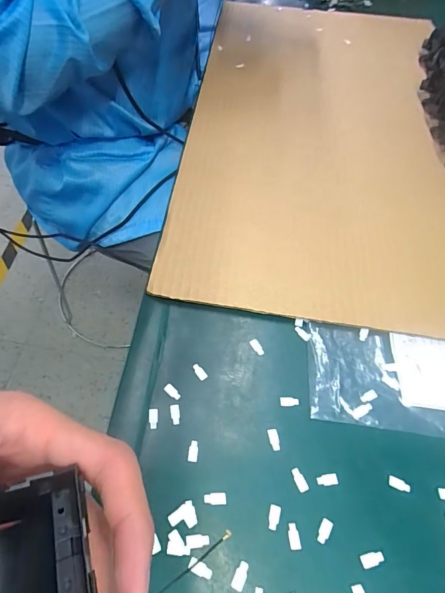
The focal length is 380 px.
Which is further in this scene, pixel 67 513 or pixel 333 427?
pixel 333 427

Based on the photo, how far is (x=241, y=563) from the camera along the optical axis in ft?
0.621

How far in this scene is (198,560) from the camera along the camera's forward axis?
0.187 m

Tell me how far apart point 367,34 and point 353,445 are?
1.775ft

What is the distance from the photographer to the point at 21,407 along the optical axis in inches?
5.82

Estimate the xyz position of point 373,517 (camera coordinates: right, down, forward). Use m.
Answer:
(0.076, 0.112, 0.206)

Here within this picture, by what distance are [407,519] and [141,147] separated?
48.7 centimetres

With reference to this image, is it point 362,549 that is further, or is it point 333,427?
point 333,427

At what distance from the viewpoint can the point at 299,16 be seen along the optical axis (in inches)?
20.83

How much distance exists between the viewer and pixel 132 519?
5.32 inches

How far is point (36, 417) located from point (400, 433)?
0.644 feet

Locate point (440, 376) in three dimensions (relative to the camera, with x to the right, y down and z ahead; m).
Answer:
(0.135, 0.049, 0.251)

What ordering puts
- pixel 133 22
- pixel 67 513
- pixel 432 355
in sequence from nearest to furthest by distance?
pixel 67 513 < pixel 432 355 < pixel 133 22

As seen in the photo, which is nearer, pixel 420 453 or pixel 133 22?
pixel 420 453

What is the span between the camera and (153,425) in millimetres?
216

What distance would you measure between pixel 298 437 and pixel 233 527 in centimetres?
5.8

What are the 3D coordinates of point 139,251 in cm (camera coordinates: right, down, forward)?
(-12.3, -6.6, 53.1)

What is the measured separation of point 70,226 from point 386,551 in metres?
0.514

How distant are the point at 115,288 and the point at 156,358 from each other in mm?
858

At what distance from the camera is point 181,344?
24.3 centimetres

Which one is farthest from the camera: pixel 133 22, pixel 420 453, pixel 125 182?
pixel 125 182

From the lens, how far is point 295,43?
472 mm

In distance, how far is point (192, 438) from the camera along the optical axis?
0.215 meters
